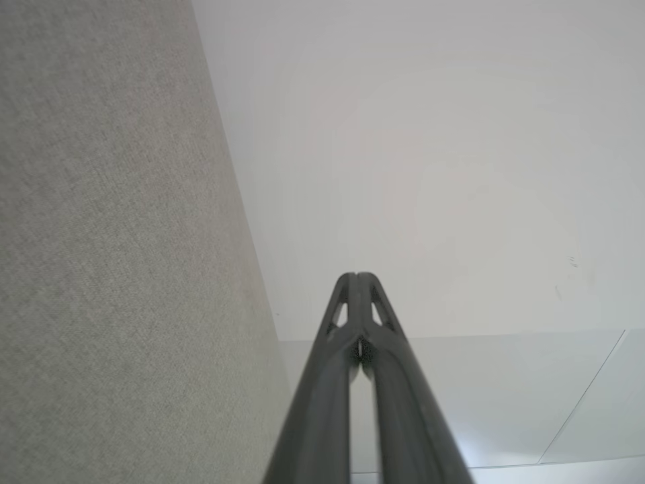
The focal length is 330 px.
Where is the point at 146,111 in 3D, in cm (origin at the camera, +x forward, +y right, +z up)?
(21.2, -11.2, 8.3)

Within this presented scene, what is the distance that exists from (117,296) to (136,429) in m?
0.081

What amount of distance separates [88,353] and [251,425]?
10.69 inches

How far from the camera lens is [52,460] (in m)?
0.151

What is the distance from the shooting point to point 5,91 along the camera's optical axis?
130 mm

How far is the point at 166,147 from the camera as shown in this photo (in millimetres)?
233

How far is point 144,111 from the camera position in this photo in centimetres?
21.1

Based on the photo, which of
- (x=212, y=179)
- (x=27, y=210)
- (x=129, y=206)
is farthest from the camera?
(x=212, y=179)

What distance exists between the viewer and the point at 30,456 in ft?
0.466

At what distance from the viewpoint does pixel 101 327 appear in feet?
0.580

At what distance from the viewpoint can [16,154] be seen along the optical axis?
13.6cm

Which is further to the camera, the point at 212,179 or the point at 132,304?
the point at 212,179

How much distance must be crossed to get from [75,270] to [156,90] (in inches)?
5.16

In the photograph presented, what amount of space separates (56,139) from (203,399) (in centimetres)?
21.7

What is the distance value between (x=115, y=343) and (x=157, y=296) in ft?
0.129

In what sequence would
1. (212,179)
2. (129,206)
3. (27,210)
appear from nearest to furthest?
(27,210), (129,206), (212,179)

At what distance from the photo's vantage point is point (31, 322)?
0.143 metres

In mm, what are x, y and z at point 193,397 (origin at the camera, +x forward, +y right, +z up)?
(260, -99, -119)

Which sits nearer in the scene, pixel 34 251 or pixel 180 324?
pixel 34 251

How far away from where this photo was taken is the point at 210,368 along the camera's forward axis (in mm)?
290

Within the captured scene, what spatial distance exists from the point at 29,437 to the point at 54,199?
0.102 meters

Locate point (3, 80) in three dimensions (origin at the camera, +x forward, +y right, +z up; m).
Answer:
(0.130, -0.125, 0.063)

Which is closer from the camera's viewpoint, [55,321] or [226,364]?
[55,321]
